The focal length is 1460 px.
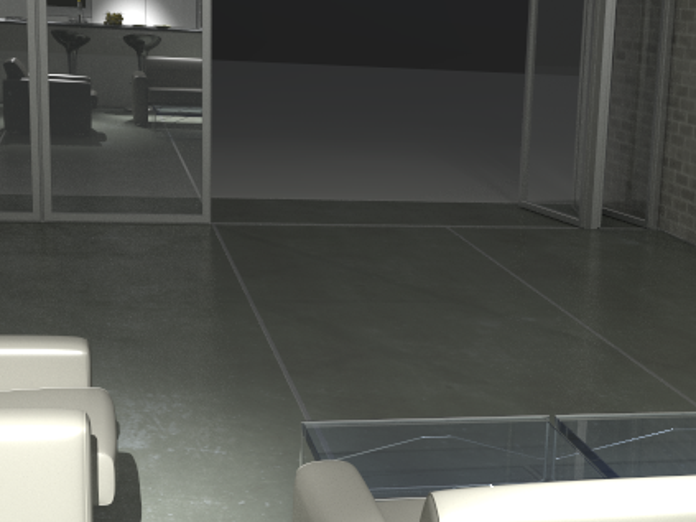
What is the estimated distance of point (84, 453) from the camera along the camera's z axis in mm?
3684

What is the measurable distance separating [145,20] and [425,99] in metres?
13.4

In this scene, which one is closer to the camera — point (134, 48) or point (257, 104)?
point (134, 48)

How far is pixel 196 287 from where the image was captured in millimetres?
8014

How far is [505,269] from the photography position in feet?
29.0

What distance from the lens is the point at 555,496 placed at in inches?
105

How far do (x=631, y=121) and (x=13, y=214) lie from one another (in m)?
4.44

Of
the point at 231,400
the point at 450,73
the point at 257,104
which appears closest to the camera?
the point at 231,400

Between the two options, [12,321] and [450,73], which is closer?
[12,321]

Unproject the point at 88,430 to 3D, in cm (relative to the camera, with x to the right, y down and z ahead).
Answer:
(-64, 42, 369)

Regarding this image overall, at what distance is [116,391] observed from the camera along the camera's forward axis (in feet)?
19.5

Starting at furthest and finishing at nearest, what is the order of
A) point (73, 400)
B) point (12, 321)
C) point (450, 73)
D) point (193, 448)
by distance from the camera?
1. point (450, 73)
2. point (12, 321)
3. point (193, 448)
4. point (73, 400)

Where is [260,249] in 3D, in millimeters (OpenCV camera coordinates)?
(-532, -65, 9234)

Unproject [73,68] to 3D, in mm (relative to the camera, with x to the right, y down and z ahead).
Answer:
(-1743, -1222, 9827)

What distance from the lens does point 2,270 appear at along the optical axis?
8.28 metres

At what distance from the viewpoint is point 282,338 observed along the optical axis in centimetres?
690

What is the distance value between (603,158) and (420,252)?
194cm

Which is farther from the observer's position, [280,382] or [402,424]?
[280,382]

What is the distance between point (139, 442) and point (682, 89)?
6161mm

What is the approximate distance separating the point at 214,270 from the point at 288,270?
16.5 inches

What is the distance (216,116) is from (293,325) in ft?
37.6

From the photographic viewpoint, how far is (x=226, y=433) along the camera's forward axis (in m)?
5.39

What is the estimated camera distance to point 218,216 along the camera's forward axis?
10.5 m
